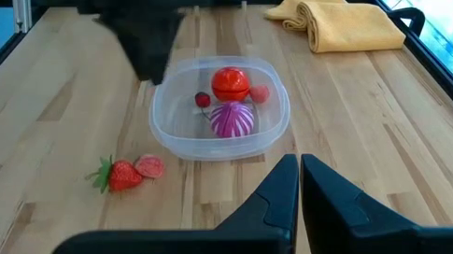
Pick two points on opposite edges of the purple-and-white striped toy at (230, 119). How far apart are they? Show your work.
Actual size: about 5.6 cm
Opposite edges: (210, 119), (253, 119)
Apparent size = 253 - 210 = 43 px
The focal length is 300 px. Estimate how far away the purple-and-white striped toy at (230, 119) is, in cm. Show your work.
Depth = focal length * actual size / apparent size = 300 * 5.6 / 43 = 39.1 cm
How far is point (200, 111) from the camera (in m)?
0.440
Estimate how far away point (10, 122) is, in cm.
40.0
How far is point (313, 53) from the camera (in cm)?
57.5
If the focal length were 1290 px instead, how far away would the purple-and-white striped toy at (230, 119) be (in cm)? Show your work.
Depth = focal length * actual size / apparent size = 1290 * 5.6 / 43 = 168.0 cm
